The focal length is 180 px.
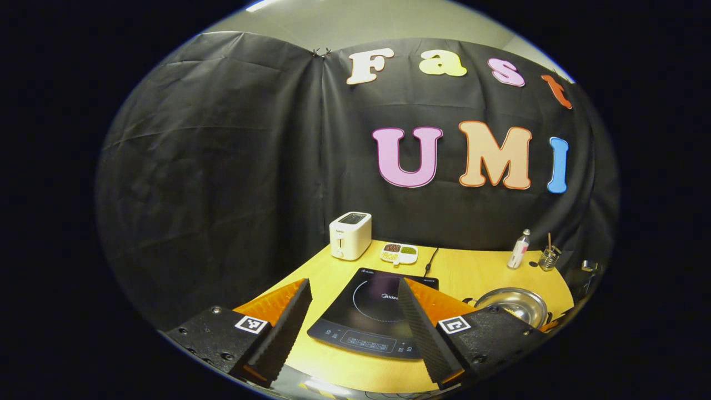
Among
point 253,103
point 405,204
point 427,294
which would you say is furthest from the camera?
point 405,204

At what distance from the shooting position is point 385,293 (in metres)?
0.427

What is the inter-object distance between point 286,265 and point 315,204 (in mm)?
432

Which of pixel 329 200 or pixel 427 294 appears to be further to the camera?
pixel 329 200

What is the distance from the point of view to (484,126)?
1.867ft

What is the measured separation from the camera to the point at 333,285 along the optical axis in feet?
1.684

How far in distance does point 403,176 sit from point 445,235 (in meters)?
0.387

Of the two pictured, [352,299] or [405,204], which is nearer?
[352,299]

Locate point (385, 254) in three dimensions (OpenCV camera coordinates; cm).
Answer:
(12.4, 24.2, 70.0)

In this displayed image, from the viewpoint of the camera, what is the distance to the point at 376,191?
0.895m

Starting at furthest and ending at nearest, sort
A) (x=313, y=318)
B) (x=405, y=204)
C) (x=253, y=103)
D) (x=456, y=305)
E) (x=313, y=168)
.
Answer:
(x=313, y=168)
(x=405, y=204)
(x=253, y=103)
(x=313, y=318)
(x=456, y=305)

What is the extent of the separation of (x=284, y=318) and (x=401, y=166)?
0.827m

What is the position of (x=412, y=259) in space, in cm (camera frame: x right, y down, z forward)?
(22.5, 25.5, 64.9)

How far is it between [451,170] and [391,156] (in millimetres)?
297

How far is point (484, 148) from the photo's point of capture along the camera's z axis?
600 mm

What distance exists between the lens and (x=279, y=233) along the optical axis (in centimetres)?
79.3

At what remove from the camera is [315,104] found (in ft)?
3.054

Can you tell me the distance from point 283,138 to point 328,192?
434mm

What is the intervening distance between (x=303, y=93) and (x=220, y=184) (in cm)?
75.6

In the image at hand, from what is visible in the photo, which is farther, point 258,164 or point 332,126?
point 332,126

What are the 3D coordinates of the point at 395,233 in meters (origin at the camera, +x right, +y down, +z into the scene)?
(0.204, 0.175, 0.892)

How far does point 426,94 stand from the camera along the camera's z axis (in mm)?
661

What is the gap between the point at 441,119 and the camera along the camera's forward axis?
0.667 m
